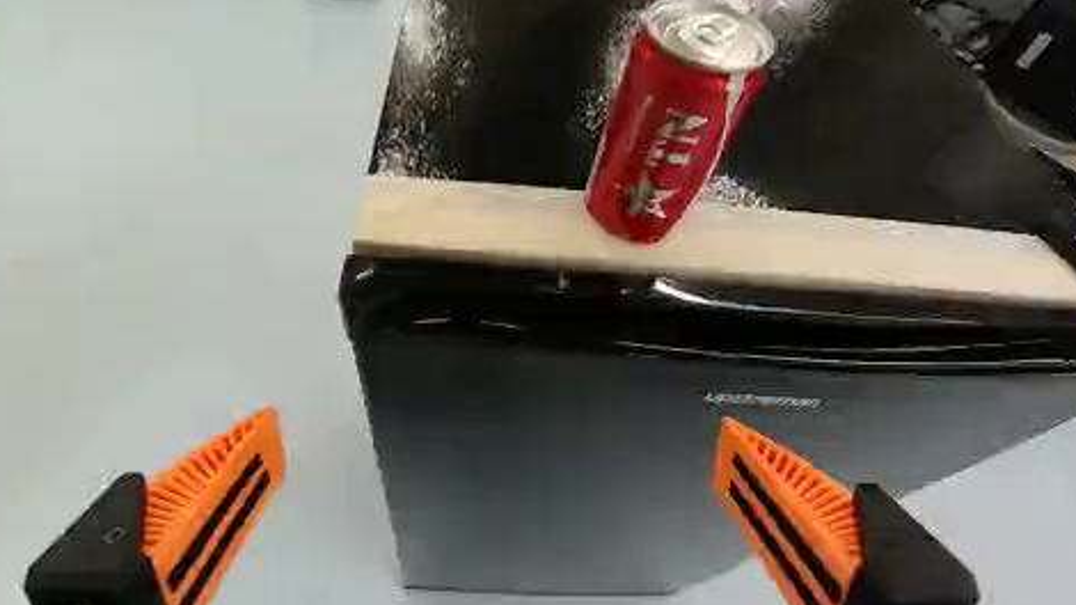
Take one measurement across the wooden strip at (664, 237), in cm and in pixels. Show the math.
Actual size ≈ 42.4 cm
Opposite edges: (357, 213), (1072, 269)
Size in pixels = √((1072 − 357)² + (269 − 213)²) = 717 px
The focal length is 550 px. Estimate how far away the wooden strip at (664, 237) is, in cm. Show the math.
Distance = focal length × actual size / size in pixels = 550 × 42.4 / 717 = 32.5 cm
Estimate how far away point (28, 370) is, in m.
1.024
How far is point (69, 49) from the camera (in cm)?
160.2
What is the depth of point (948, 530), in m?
1.082
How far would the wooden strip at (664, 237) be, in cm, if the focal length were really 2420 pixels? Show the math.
Distance = focal length × actual size / size in pixels = 2420 × 42.4 / 717 = 143.1 cm
